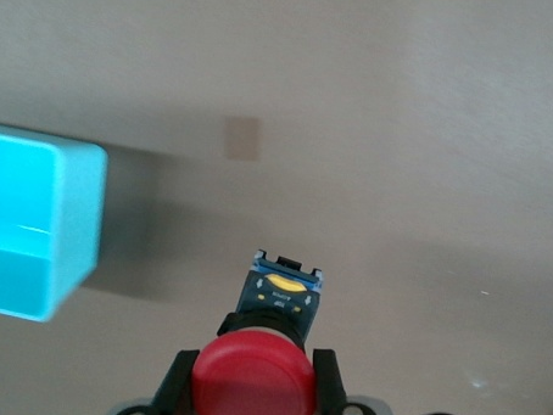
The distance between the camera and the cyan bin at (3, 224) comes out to 35.0 cm.
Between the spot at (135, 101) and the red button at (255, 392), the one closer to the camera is the red button at (255, 392).
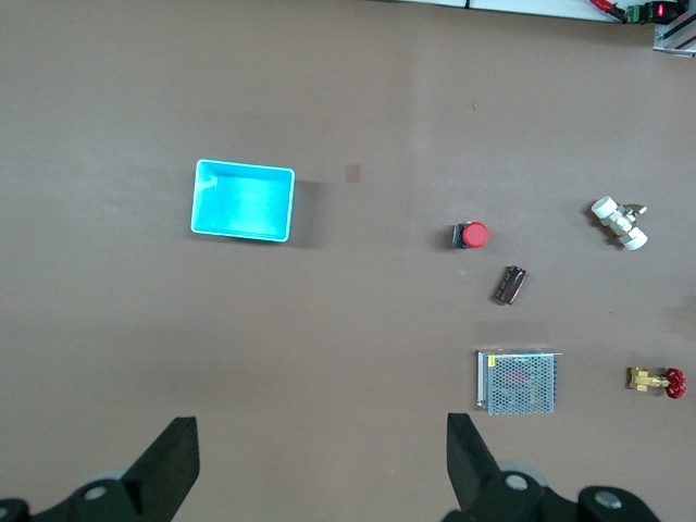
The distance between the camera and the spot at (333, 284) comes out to 69.8 cm.
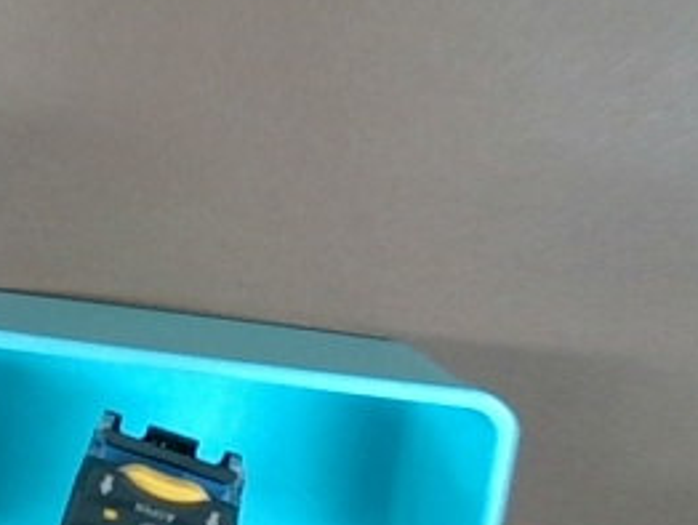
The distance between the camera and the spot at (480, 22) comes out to 25.4 cm.
